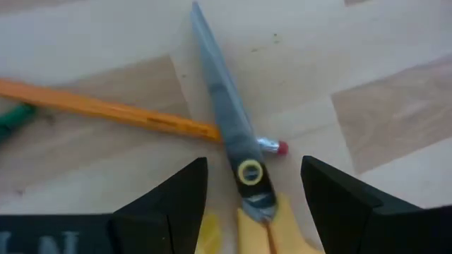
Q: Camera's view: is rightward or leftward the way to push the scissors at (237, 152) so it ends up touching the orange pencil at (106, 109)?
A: Leftward.
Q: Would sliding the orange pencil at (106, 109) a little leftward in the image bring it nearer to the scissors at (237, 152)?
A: No.
